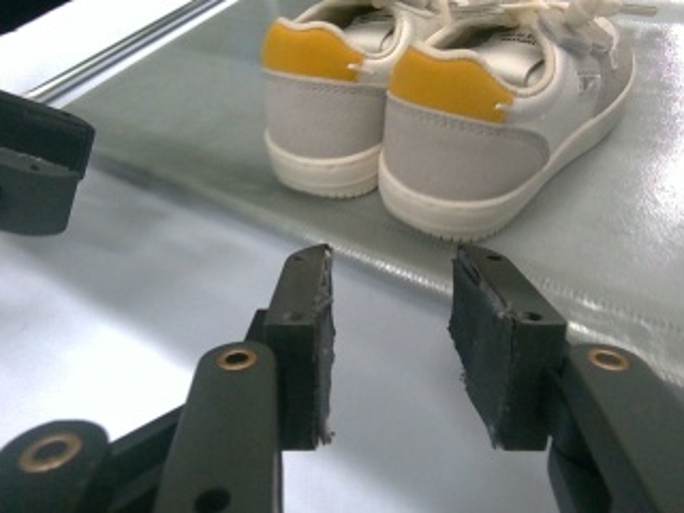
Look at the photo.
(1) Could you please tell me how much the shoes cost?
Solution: I'm sorry, but the photo doesn't show what the shoes cost.
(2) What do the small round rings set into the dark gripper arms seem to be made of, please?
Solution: They seem to be made of a brass-coloured metal.
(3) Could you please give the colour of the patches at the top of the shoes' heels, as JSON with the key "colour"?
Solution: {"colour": "yellow-orange"}
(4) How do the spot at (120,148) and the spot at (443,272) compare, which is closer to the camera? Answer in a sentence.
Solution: The spot at (443,272) is the nearer one.
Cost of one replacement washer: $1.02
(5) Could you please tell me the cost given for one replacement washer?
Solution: It is $1.02.
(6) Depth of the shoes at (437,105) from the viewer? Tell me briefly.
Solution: About 15cm.
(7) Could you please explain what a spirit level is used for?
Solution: A spirit level is used to check whether a surface is perfectly horizontal or vertical.
